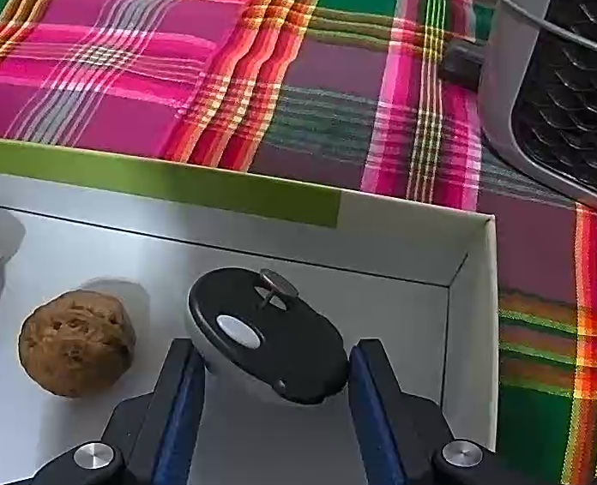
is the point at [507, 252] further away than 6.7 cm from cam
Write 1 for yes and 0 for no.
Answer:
1
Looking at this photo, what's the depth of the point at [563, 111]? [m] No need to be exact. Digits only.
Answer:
0.14
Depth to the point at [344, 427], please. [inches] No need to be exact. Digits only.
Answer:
5
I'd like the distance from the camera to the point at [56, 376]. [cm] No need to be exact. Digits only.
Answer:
11
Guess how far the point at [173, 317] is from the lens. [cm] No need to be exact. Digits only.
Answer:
14
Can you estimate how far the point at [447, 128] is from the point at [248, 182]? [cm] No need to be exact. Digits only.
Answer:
9
